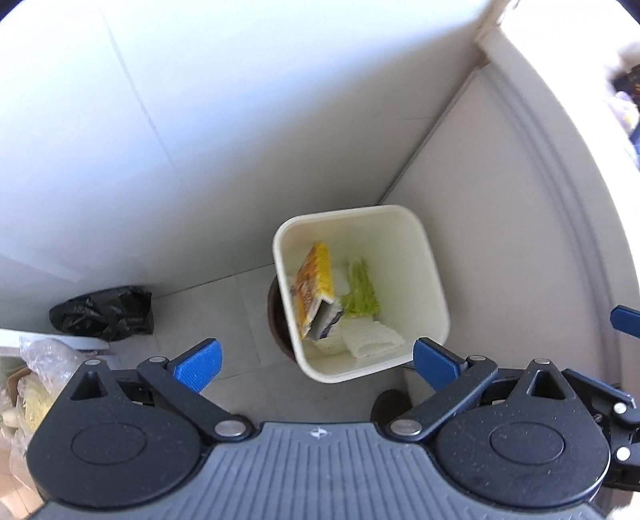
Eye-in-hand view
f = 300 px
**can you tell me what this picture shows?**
a gripper with blue-tipped fingers is held above a cream bin with a yellow packet, something leafy and green and some white stuff inside, standing on a grey tiled floor by a pale wall.

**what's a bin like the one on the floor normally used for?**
it's used for holding rubbish until it's thrown out.

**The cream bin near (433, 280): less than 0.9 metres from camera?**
Yes

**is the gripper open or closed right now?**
it's open

